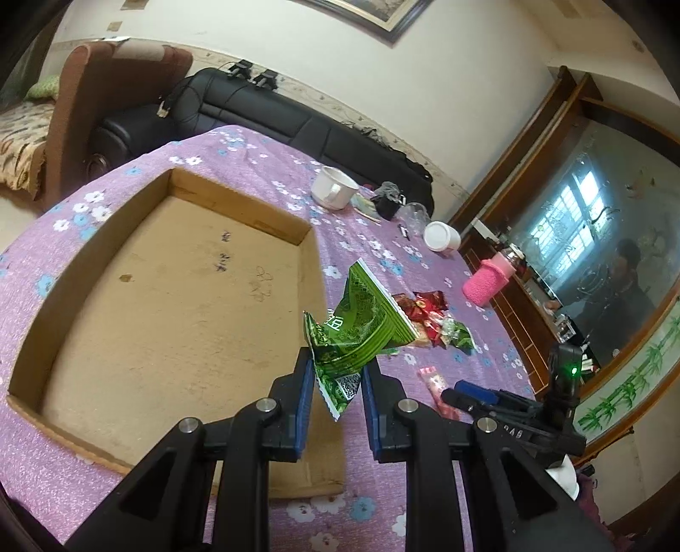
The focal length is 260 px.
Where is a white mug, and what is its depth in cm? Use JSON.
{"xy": [334, 188], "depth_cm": 45.2}
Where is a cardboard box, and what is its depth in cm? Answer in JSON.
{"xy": [173, 317], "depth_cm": 17.5}
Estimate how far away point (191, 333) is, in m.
0.175
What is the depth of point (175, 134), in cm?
107.6
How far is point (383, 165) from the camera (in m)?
1.534
